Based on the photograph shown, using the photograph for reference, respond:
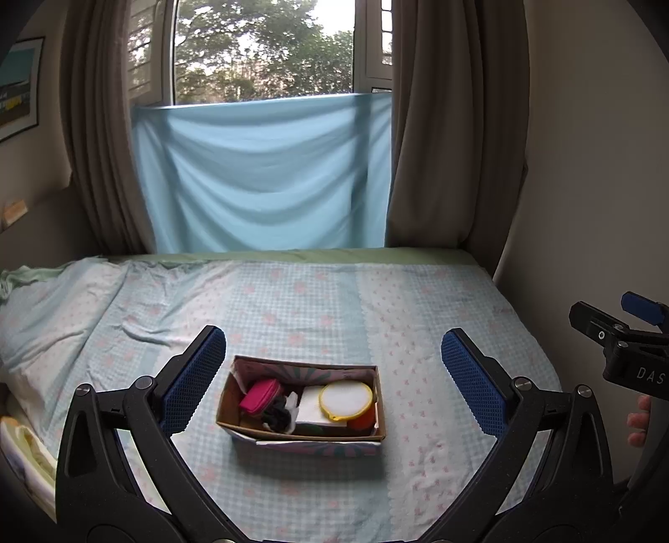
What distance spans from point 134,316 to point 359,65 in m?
1.33

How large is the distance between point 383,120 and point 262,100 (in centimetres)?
53.3

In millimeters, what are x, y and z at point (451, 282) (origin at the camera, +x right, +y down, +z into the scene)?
(424, 101, 873)

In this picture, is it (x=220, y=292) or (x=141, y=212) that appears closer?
(x=220, y=292)

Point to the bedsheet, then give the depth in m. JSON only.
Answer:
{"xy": [418, 334], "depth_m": 0.697}

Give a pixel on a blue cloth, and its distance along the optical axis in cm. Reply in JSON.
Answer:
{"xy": [264, 176], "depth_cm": 111.0}

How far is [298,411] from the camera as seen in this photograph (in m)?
0.46

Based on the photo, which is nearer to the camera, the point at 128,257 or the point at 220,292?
the point at 220,292

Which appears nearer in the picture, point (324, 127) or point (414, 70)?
point (414, 70)

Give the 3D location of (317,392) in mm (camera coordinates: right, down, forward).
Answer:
(-40, 300, 505)

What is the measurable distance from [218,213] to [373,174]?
0.78 m

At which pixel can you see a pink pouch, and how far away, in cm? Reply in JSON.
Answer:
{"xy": [260, 396], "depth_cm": 47.7}

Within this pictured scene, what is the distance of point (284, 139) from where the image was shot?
1.03 metres

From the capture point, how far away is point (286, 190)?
3.783 feet

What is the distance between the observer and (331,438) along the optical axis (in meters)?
0.37

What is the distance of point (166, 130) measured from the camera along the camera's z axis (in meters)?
0.93

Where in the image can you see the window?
(264, 50)

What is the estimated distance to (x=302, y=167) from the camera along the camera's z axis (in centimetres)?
110.2

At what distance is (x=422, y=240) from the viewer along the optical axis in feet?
3.54

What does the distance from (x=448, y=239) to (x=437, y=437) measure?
2.724ft

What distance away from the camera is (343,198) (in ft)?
3.93

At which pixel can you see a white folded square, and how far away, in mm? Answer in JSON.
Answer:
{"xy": [315, 410], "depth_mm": 461}
